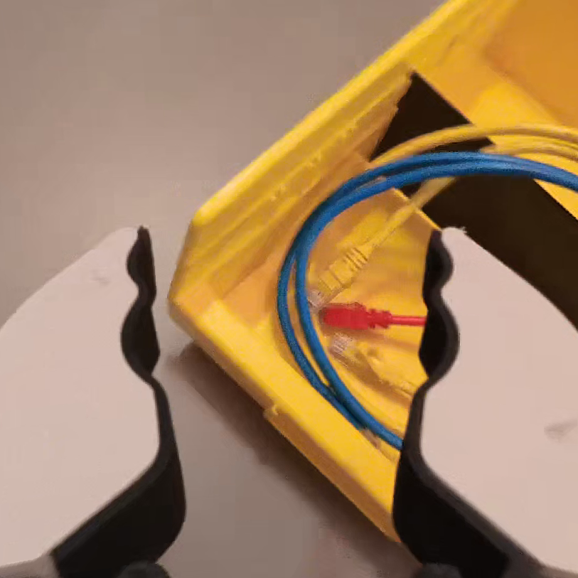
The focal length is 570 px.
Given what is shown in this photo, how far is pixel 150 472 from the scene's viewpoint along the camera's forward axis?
72mm

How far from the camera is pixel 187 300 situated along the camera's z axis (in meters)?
0.235

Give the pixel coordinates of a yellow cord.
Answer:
[567, 136]

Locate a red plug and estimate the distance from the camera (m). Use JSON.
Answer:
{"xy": [349, 318], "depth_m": 0.288}

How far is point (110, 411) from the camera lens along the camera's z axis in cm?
8.0

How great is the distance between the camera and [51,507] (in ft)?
0.223

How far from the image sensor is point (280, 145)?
0.686 ft

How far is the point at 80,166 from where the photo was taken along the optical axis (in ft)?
0.973

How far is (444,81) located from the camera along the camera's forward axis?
348 mm
